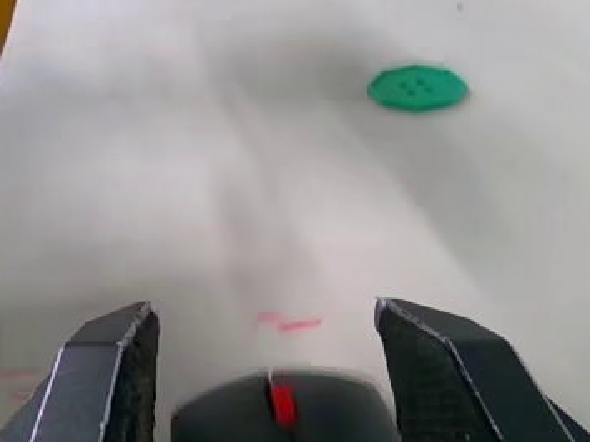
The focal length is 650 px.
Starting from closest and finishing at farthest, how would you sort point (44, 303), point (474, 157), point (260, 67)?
point (44, 303)
point (474, 157)
point (260, 67)

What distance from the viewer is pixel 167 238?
0.798 ft

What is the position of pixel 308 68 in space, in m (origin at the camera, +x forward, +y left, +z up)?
(0.354, -0.006, 0.080)

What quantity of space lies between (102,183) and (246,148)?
0.215 feet

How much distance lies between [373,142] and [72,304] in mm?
147

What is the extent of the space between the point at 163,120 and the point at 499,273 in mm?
177

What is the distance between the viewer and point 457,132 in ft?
0.964

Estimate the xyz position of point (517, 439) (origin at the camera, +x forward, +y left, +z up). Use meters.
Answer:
(0.064, -0.021, -0.021)

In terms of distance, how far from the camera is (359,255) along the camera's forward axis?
0.231 m

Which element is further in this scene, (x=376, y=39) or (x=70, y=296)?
(x=376, y=39)

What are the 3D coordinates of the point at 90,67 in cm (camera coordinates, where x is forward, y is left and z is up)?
(37.6, 12.0, 9.0)

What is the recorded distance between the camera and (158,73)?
36.1 centimetres

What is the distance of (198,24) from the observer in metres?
0.419

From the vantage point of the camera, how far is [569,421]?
6.7 centimetres

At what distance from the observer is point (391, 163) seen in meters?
0.277

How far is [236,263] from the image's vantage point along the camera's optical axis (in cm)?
23.1

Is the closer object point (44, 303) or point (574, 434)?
point (574, 434)

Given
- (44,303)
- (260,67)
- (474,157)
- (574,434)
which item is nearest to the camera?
(574,434)

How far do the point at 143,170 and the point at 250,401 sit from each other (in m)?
0.156

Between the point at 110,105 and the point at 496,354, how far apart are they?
0.297m

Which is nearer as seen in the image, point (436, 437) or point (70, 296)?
point (436, 437)

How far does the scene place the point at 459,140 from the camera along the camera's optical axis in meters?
0.289

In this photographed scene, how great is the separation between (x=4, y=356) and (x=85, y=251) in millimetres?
55
